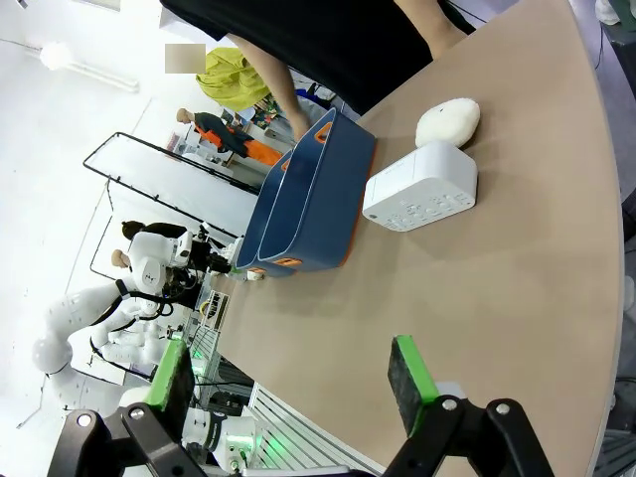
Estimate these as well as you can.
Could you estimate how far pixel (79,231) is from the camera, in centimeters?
~405.5 cm
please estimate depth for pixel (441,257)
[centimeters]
~37.3 cm
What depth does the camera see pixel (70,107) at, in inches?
~155.2 in
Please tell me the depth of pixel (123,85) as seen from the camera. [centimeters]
~415.8 cm
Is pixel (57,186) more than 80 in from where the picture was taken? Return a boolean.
true
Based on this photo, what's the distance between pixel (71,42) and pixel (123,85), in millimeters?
~1063 mm
